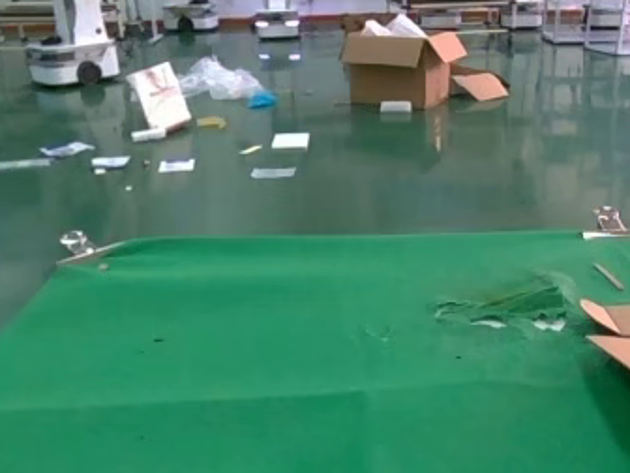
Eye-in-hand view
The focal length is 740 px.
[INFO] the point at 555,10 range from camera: 215.9 inches
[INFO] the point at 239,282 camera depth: 27.1 inches
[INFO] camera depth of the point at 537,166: 127.7 inches
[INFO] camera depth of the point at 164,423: 19.2 inches
